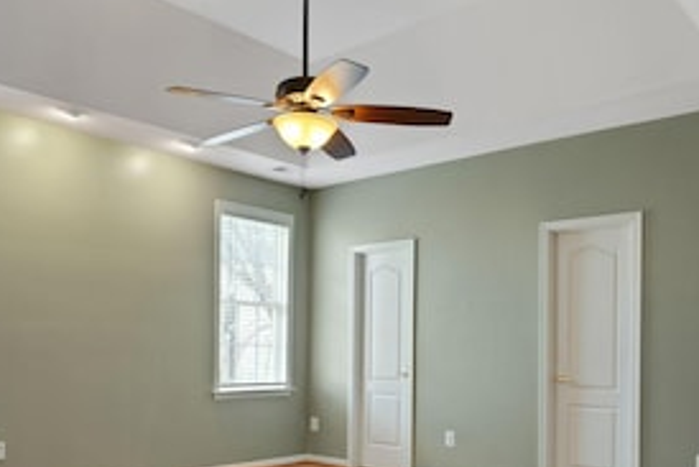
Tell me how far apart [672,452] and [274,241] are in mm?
4076

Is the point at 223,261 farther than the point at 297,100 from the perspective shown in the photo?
Yes

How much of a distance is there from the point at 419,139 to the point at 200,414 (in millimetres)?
3057

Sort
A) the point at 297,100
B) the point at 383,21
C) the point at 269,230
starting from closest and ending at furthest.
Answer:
1. the point at 297,100
2. the point at 383,21
3. the point at 269,230

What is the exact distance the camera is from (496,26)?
4.76 metres

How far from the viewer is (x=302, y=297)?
740 cm

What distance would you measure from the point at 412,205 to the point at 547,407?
2.26 m

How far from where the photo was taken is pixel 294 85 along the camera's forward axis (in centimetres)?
316

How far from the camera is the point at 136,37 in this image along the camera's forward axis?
15.1ft

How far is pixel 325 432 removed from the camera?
7.15m

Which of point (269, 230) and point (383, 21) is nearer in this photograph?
point (383, 21)

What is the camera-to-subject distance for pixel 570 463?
5621mm

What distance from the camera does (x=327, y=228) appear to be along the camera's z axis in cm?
747

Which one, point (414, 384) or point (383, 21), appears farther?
point (414, 384)

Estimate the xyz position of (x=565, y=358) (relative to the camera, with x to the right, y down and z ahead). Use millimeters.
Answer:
(1738, 1044, 5809)

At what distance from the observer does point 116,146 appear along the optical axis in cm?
589

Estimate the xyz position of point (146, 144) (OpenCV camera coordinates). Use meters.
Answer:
(-1.71, -0.72, 6.01)

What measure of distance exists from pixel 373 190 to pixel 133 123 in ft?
8.50

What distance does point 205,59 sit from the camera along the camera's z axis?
16.0ft

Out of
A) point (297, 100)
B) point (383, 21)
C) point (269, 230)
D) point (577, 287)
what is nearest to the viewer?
point (297, 100)

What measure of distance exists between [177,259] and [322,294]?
177 cm

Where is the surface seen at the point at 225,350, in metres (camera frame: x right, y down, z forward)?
(-1.19, 1.13, 6.58)

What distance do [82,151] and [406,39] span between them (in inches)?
104
